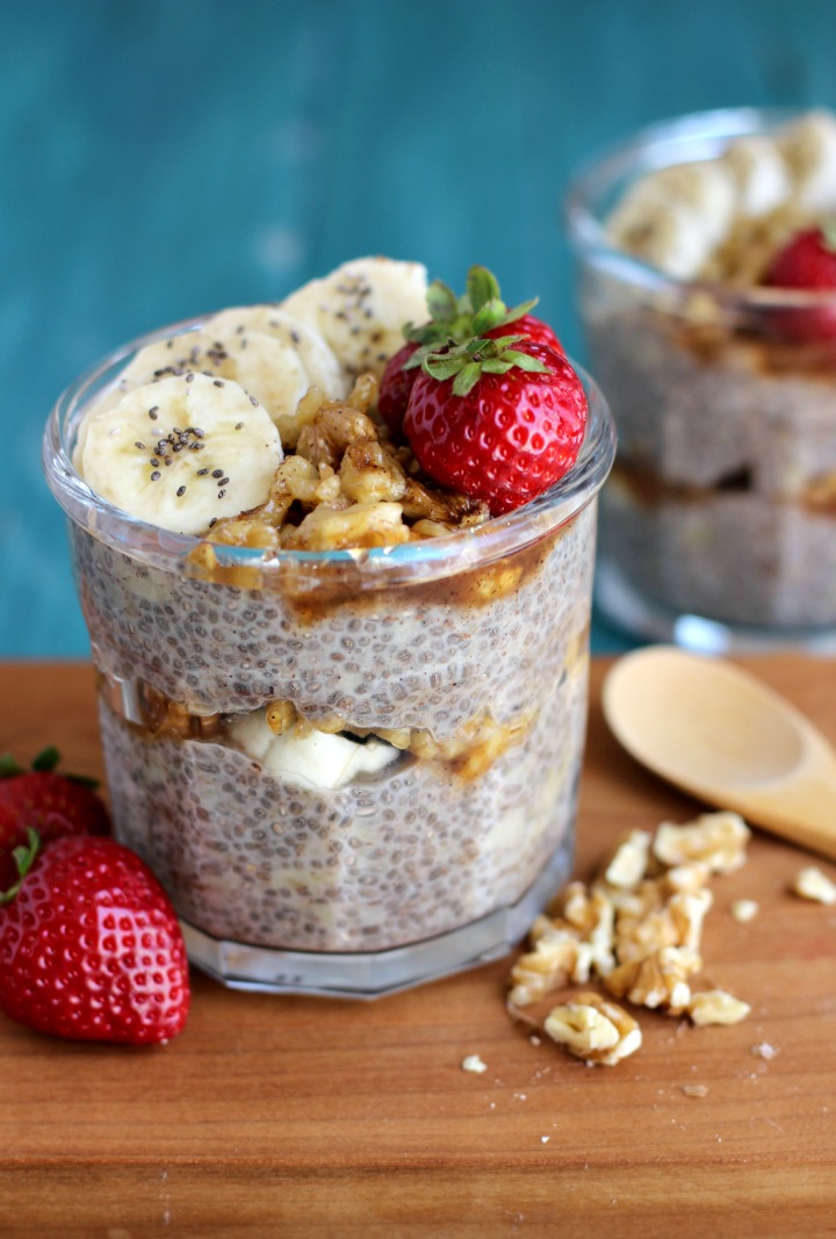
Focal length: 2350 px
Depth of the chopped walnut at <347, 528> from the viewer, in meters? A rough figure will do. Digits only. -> 0.35
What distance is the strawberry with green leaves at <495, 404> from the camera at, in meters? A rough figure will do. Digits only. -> 0.36
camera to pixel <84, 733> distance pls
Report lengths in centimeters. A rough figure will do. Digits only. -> 47
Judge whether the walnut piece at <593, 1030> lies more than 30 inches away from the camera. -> No.
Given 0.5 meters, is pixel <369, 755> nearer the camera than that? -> Yes.
